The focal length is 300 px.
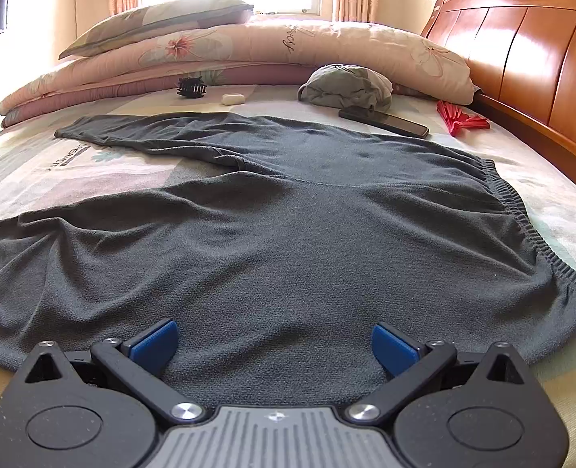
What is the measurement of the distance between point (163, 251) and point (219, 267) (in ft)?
0.147

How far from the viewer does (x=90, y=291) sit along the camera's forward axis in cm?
15.6

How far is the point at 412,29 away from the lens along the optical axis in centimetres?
186.7

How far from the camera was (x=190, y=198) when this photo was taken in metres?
0.239

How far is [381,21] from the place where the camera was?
189.7 cm

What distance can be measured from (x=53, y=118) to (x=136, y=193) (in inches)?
34.28

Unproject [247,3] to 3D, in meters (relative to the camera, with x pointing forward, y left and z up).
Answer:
(0.737, 0.118, 0.732)

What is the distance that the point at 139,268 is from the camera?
0.580ft

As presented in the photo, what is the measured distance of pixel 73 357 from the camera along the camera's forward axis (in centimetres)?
6.6

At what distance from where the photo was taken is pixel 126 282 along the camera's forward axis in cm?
16.7

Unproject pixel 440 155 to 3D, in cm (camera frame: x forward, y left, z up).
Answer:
(34.3, -19.6, 10.4)

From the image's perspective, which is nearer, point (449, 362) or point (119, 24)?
point (449, 362)

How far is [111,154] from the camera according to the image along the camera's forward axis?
37.2cm

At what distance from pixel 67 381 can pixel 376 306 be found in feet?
0.495

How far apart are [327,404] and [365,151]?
302 millimetres

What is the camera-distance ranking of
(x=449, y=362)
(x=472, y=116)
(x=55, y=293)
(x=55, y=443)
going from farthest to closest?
(x=472, y=116) > (x=55, y=293) > (x=449, y=362) > (x=55, y=443)

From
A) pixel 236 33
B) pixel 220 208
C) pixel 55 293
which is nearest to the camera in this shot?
pixel 55 293

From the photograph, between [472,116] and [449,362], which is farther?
[472,116]

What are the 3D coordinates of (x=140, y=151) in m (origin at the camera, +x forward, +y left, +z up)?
(0.370, 0.201, 0.116)

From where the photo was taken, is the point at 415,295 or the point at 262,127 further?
the point at 262,127

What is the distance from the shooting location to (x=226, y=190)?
0.243m

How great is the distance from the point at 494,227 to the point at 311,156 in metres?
0.202

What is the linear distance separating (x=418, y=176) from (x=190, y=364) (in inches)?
11.26
